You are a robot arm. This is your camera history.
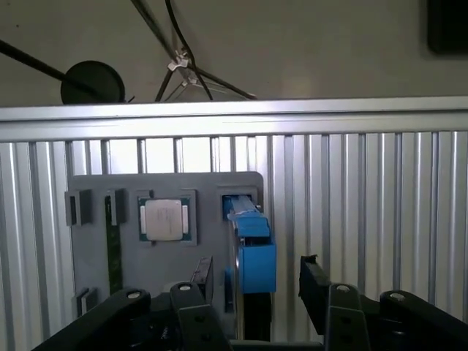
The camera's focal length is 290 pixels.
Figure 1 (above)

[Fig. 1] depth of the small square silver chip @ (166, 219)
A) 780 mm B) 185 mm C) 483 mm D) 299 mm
D
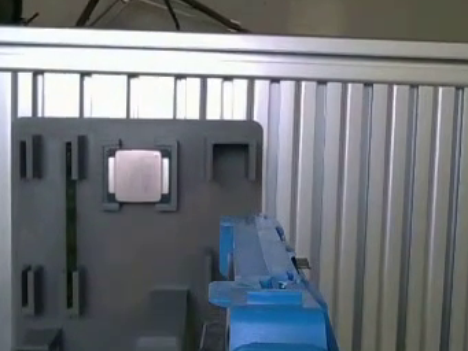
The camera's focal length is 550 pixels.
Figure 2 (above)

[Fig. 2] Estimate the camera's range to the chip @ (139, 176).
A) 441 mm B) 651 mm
A
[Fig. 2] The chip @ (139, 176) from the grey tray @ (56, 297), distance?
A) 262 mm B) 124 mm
B
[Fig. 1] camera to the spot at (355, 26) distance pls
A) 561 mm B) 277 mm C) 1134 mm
C
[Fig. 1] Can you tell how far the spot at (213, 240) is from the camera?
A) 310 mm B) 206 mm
A
